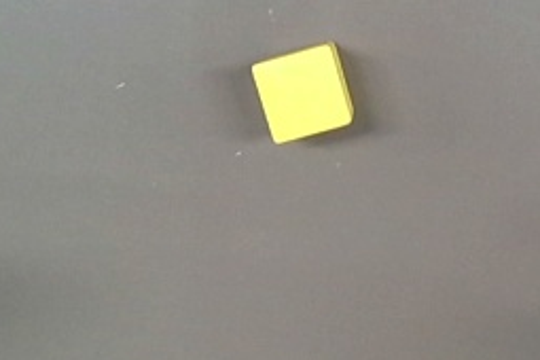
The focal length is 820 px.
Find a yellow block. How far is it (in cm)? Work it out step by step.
Pixel: (303, 92)
Edge pixels: (263, 105), (345, 82)
Apparent size = √((345 − 263)² + (105 − 82)²) = 85 px
Physical size ≈ 5.1 cm
Distance from the camera = focal length × physical size ÷ apparent size = 820 × 5.1 ÷ 85 = 49.2 cm
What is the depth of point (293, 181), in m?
0.56
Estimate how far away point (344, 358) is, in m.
0.58
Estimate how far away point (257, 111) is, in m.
0.55
